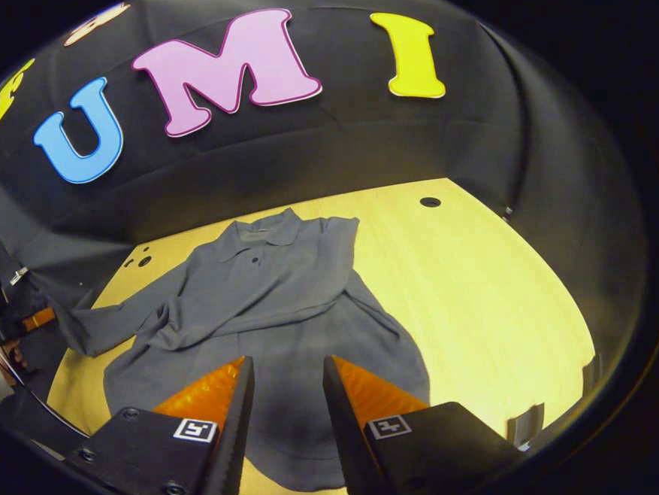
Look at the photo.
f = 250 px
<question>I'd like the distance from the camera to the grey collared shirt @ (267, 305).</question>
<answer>36.9 centimetres</answer>
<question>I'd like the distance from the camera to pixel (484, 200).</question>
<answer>64.0 centimetres</answer>
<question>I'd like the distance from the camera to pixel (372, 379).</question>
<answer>11.0 centimetres</answer>
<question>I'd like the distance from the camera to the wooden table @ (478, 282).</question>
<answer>34.2 centimetres</answer>
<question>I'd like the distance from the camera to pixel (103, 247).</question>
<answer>57.2 centimetres</answer>
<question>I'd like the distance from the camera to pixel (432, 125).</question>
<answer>51.5 centimetres</answer>
